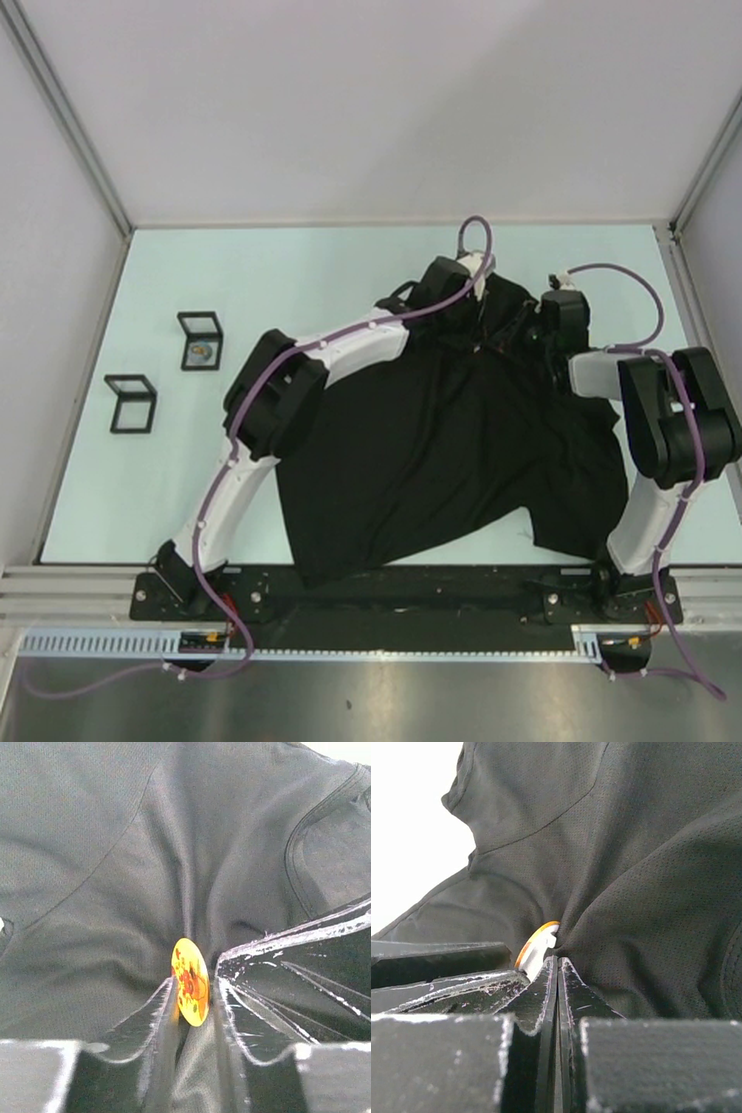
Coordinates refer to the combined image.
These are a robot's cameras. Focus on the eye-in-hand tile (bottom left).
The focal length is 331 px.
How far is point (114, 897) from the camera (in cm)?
17.9
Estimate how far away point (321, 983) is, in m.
0.129
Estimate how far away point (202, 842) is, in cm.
19.7
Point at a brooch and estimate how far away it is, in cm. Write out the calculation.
Location: (190, 981)
Endpoints: (183, 938), (199, 1026)
Apparent size = sqrt((199 - 183)^2 + (1026 - 938)^2) = 89 px
Actual size ≈ 4.3 cm
Distance from the camera = focal length * actual size / apparent size = 331 * 4.3 / 89 = 16.0 cm
